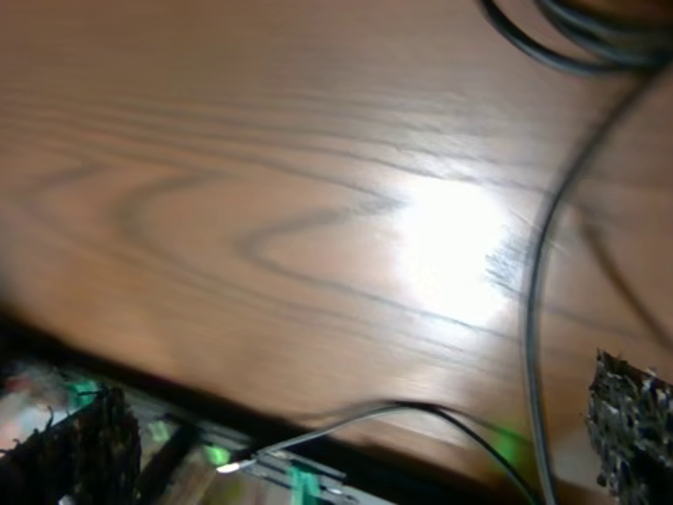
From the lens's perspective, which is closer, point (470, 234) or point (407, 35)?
point (407, 35)

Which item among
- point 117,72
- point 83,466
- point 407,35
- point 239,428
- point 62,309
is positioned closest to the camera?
point 83,466

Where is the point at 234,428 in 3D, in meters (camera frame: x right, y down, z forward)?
(-0.083, 0.145, 0.376)

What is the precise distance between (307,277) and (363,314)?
0.126 ft

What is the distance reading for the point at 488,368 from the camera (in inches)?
9.39

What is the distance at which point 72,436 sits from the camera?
77 mm

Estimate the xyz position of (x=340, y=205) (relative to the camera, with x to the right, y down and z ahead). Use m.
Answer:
(0.002, -0.023, 0.226)

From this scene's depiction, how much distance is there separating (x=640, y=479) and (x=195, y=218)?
252 millimetres

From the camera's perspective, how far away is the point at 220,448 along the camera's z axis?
0.37 m

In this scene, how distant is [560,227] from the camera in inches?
7.24

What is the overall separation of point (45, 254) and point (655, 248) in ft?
1.38

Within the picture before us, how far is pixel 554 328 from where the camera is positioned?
20.9 cm

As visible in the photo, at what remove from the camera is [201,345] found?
0.35 m

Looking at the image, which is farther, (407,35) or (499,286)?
(499,286)

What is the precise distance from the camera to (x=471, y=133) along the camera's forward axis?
0.18 meters

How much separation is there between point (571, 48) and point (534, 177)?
48 mm

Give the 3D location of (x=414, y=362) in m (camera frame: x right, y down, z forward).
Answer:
(0.045, 0.063, 0.260)

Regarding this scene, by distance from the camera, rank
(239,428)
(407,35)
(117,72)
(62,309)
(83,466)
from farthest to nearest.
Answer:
(62,309) → (239,428) → (117,72) → (407,35) → (83,466)

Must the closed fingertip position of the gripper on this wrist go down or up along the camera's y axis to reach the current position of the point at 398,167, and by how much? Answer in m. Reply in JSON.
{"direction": "up", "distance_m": 0.072}

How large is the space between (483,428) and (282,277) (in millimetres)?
147

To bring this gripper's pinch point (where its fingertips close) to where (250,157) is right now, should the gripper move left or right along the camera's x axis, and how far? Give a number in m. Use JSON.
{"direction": "left", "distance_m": 0.046}

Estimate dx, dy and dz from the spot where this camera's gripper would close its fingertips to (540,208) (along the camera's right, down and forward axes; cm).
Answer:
(8.1, -5.2, 8.8)

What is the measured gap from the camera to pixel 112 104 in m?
0.26

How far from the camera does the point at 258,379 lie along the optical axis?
1.109ft

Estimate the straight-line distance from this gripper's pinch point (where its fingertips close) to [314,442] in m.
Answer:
0.27

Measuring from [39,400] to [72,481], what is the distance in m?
0.48

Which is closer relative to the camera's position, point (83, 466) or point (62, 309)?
point (83, 466)
